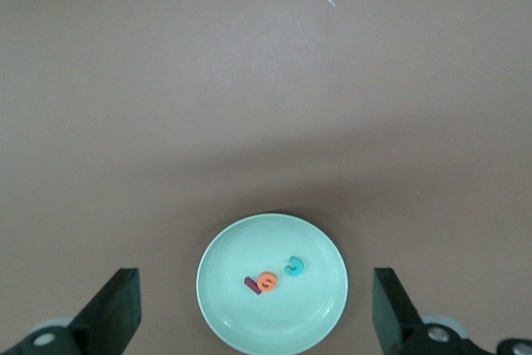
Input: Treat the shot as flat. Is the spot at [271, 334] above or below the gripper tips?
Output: below
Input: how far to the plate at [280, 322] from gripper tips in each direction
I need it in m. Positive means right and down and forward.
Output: 0.007, 0.237, 0.357
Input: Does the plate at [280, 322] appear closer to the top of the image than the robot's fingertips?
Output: no
